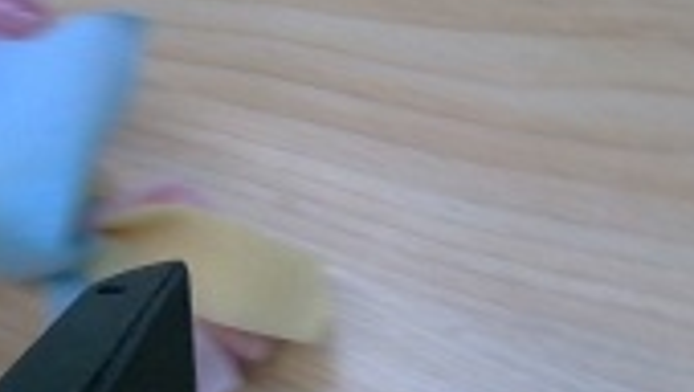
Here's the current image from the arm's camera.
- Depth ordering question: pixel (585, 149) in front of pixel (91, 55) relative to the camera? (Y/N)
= N
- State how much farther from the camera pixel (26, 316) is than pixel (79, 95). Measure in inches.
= 1.3
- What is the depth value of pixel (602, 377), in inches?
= 5.9
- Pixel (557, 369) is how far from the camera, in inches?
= 6.0
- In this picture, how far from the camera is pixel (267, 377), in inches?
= 6.1
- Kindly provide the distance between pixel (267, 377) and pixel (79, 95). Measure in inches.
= 2.2
